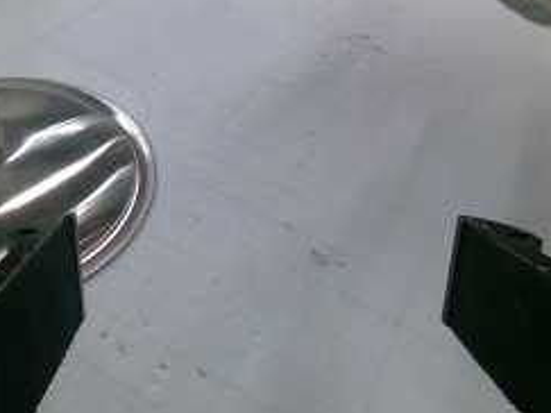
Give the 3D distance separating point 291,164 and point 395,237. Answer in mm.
approximately 63 millimeters
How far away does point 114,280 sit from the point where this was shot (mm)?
approximately 191 millimeters
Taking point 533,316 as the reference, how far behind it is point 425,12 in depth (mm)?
approximately 320 millimeters
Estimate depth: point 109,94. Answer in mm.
approximately 267 millimeters
